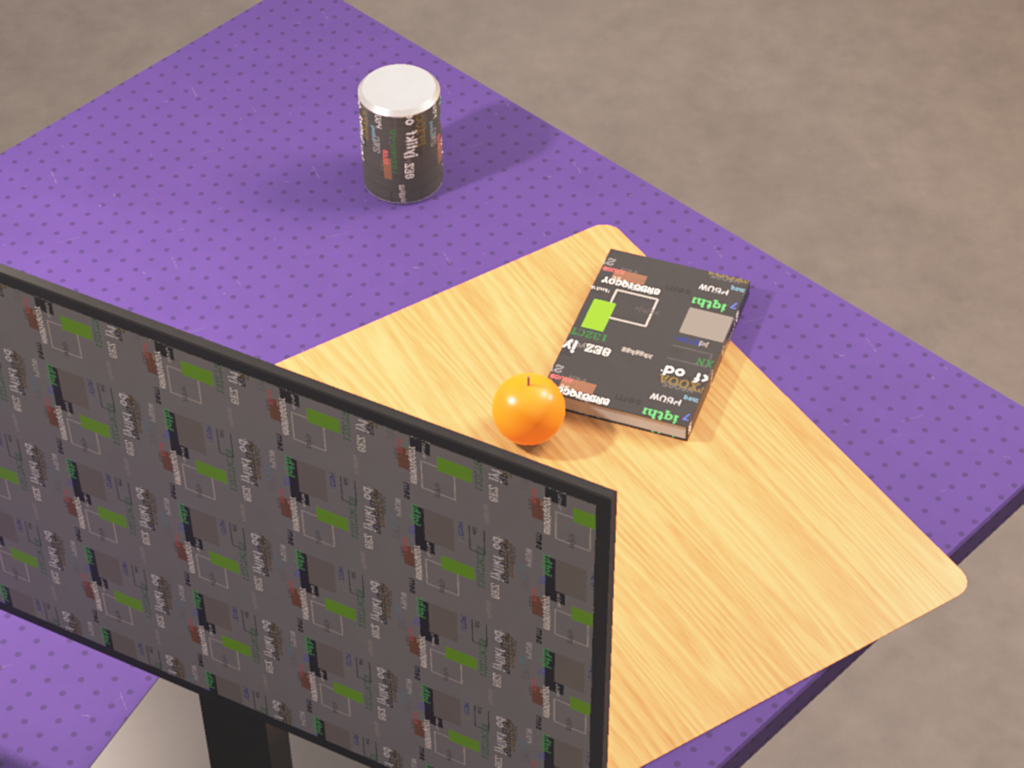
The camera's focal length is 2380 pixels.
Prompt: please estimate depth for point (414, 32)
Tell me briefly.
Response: I'd say 12.7 ft.

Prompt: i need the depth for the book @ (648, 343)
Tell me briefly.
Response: About 6.7 ft from the camera.

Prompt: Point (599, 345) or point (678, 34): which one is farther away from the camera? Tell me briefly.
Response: point (678, 34)

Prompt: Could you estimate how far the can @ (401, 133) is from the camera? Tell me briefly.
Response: 7.0 ft.

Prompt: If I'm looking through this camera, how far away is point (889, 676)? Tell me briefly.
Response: That's 9.6 ft.

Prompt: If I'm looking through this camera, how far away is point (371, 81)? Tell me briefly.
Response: About 7.0 ft.

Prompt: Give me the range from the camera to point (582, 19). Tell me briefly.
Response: I'd estimate 12.8 ft.

